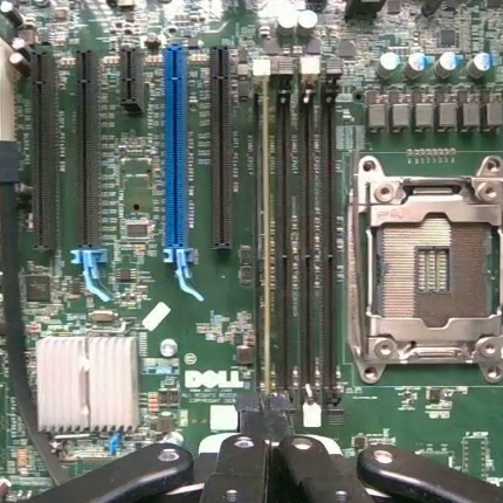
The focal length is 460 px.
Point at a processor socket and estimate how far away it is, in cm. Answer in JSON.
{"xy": [434, 252], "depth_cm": 20.7}
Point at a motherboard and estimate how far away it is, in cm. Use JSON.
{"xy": [207, 290], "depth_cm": 21.4}
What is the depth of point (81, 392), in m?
0.205
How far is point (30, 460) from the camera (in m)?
0.218
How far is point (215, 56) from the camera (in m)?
0.203
